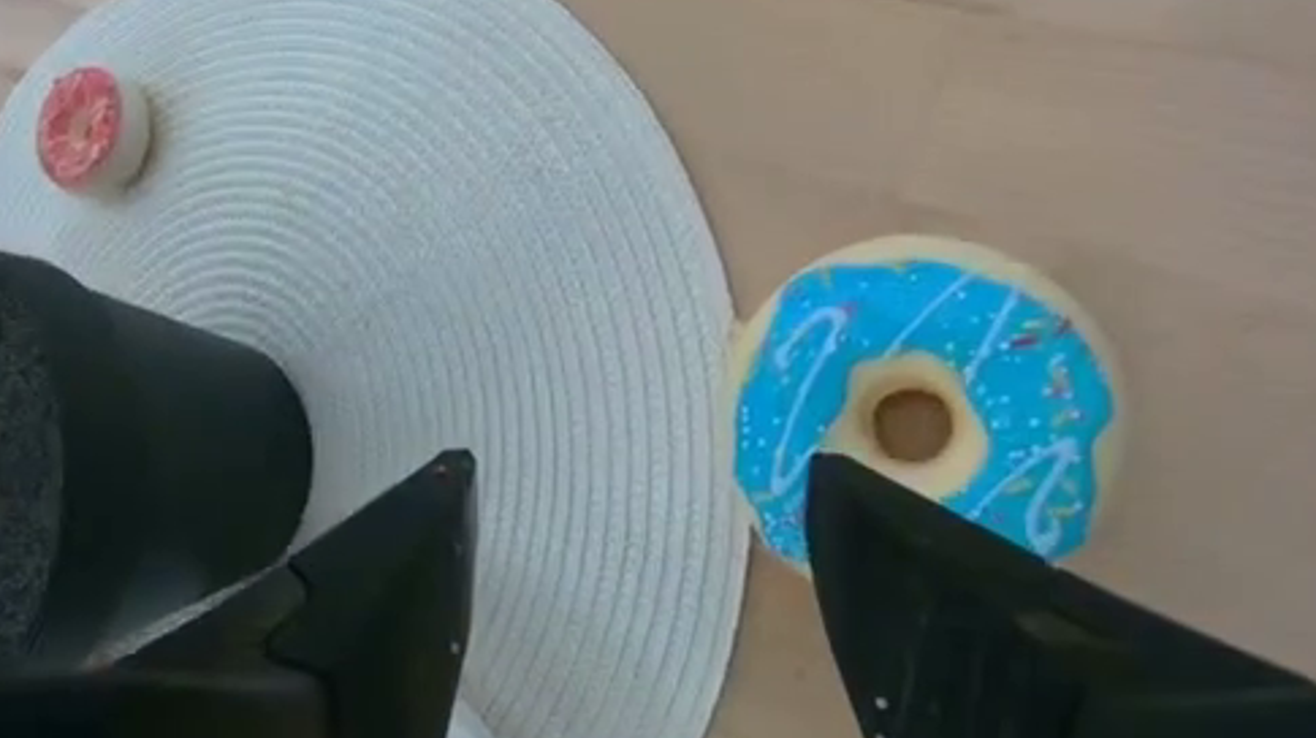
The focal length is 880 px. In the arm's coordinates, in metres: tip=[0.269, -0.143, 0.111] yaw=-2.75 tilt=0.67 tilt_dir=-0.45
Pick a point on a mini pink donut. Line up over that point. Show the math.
Mini pink donut: at (96, 131)
Going straight down, the gripper lands at: (839, 486)
Error right in the picture ≈ -0.252 m
Error up in the picture ≈ 0.124 m
Picture right, in the arm's axes = (cos(yaw), sin(yaw)) = (cos(-2.75), sin(-2.75)) = (-0.924, -0.382)
Picture up, in the arm's axes = (-sin(yaw), cos(yaw)) = (0.382, -0.924)
Move = error right · picture right + error up · picture up = -0.252 · (-0.924, -0.382) + 0.124 · (0.382, -0.924) = (0.280, -0.018) m
New position = tip + move = (0.269, -0.143) + (0.280, -0.018) = (0.549, -0.161) m
Distance to move = √(0.280² + (-0.018)²) = 0.281 m
Lined up before the move (within 0.02 m)? 0.281 ≥ 0.02, so no
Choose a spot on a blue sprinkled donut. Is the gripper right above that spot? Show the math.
Blue sprinkled donut: at (915, 316)
Going straight down, the gripper lands at: (839, 486)
Error right in the picture ≈ 0.022 m
Error up in the picture ≈ 0.036 m
Picture right, in the arm's axes = (cos(yaw), sin(yaw)) = (cos(-2.75), sin(-2.75)) = (-0.924, -0.382)
Picture up, in the arm's axes = (-sin(yaw), cos(yaw)) = (0.382, -0.924)
Move = error right · picture right + error up · picture up = 0.022 · (-0.924, -0.382) + 0.036 · (0.382, -0.924) = (-0.007, -0.042) m
New position = tip + move = (0.269, -0.143) + (-0.007, -0.042) = (0.262, -0.185) m
Distance to move = √((-0.007)² + (-0.042)²) = 0.043 m
Lined up (within 0.02 m)? 0.043 ≥ 0.02, so no
